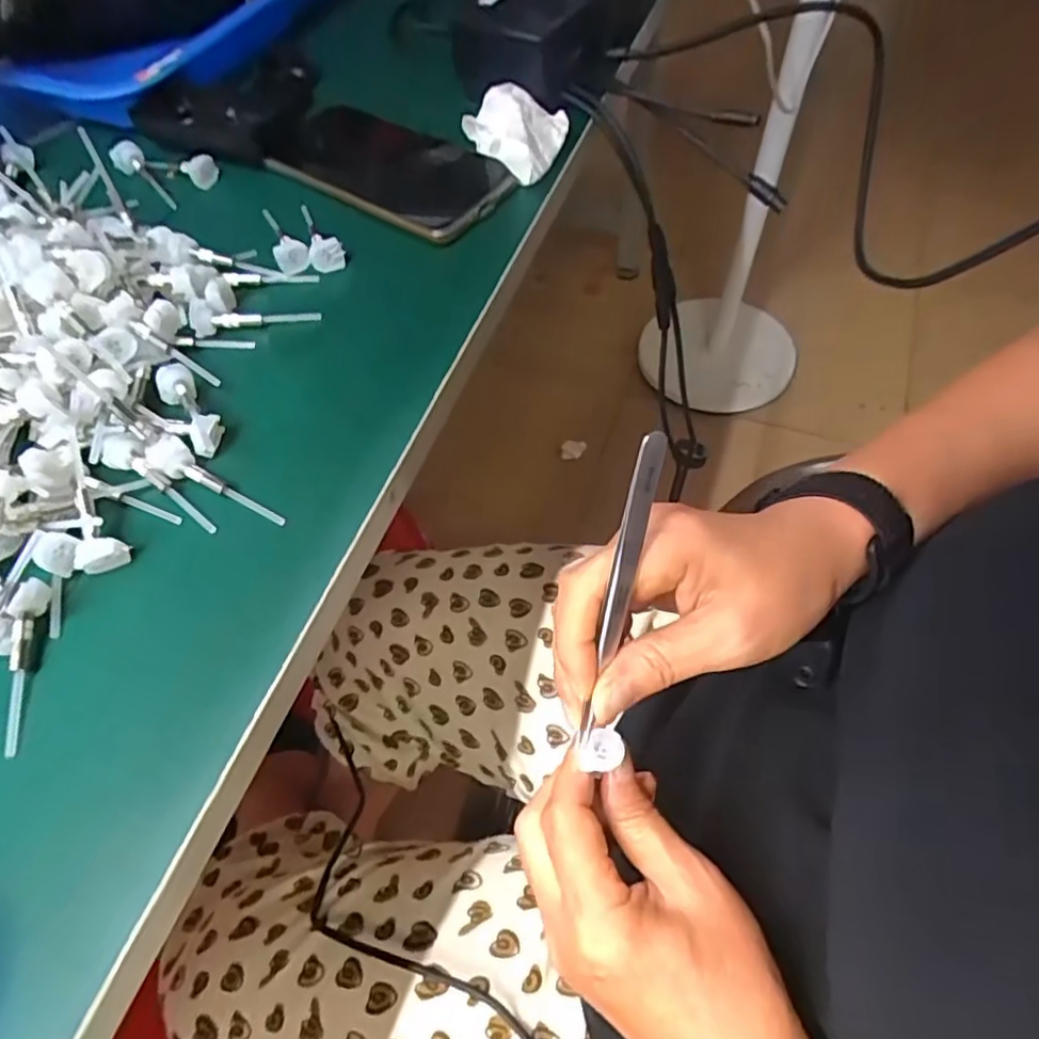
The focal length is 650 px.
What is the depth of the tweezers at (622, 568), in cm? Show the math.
Opposite edges: (654, 430), (582, 741)
Physical size across the line of sight ~ 11.7 cm
Apparent size = sqrt((654 - 582)**2 + (741 - 430)**2) = 319 px
Distance = focal length * physical size / apparent size = 650 * 11.7 / 319 = 23.8 cm
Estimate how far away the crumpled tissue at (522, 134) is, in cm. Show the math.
Opposite edges: (463, 115), (543, 176)
Physical size across the line of sight ~ 6.1 cm
Apparent size = sqrt((543 - 463)**2 + (176 - 115)**2) = 101 px
Distance = focal length * physical size / apparent size = 650 * 6.1 / 101 = 39.3 cm
